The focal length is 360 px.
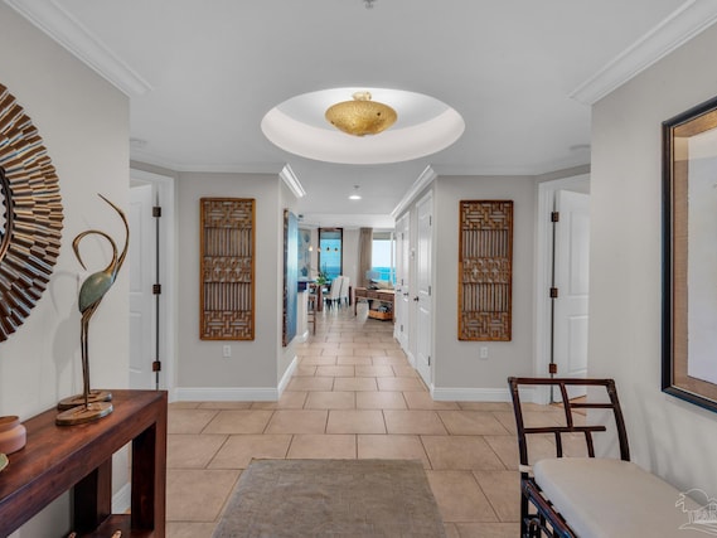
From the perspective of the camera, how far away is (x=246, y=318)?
3.49 metres

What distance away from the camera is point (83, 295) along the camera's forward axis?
4.35 ft

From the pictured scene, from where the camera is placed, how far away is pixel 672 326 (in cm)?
145

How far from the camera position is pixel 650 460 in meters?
1.55

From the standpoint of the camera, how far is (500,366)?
3.58 meters

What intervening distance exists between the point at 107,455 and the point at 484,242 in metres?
3.26

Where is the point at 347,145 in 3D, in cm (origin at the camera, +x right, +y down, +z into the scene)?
(-11, -117, 339)

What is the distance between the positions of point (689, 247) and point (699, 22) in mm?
831

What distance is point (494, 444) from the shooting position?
272cm

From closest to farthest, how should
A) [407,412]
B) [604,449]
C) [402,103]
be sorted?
[604,449], [402,103], [407,412]

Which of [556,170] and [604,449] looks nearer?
[604,449]

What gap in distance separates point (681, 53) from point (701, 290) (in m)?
0.95

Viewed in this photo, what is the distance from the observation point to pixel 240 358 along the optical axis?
3.51 m

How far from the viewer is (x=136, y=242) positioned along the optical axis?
3.35 meters

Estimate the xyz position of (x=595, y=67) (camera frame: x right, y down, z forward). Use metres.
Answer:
(1.13, -0.96, 1.73)

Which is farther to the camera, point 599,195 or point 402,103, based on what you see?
point 402,103

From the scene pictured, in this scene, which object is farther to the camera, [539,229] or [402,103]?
[539,229]

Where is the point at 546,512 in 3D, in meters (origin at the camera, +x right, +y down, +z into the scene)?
(0.71, 0.92, 1.36)

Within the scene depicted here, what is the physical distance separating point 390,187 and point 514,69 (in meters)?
2.70

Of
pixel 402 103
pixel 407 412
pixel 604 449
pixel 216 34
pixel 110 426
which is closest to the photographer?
pixel 110 426

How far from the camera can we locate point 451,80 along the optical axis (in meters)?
1.87

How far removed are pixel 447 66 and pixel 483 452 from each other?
2.51 meters

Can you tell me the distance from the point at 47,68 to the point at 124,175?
1.82 feet
